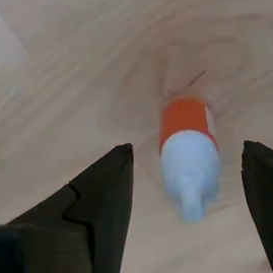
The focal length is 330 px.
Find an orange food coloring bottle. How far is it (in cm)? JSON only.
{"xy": [188, 151], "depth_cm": 9.6}
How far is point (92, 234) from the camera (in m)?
0.06
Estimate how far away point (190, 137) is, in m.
0.10
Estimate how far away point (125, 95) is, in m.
0.13
